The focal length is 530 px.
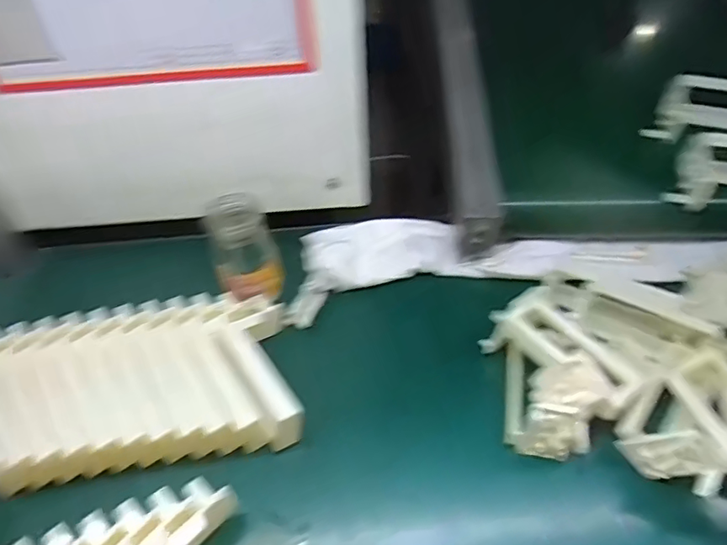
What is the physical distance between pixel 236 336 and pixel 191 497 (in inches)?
5.88

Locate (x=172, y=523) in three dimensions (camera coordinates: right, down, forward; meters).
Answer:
(-0.142, 0.188, 0.398)

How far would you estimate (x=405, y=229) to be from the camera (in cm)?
61.3

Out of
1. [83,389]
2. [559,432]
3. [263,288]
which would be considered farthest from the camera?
[263,288]

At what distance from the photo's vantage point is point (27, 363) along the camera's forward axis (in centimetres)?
49.5

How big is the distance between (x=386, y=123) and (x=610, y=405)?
146.7cm

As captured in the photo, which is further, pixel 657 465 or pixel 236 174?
pixel 236 174

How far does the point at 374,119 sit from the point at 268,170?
1.239 meters

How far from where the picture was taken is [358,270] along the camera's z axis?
59.6cm

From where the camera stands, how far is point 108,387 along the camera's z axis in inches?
19.05

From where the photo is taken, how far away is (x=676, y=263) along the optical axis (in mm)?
583

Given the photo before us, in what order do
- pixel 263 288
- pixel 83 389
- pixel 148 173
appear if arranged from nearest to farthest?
pixel 83 389, pixel 263 288, pixel 148 173

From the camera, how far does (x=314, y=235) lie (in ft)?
2.034

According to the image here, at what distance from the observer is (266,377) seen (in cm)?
47.5

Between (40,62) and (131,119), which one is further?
(131,119)

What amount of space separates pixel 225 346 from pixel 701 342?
0.444m

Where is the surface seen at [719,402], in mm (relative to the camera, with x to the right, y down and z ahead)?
(309, 113, 461)

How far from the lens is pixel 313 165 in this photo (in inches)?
24.51

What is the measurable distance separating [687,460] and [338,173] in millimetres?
437

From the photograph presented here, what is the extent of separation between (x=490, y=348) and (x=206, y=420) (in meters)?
0.274

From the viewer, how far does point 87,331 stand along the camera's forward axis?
519 mm

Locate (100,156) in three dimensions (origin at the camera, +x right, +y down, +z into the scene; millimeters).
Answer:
(-294, -130, 595)

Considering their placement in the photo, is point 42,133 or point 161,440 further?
point 42,133
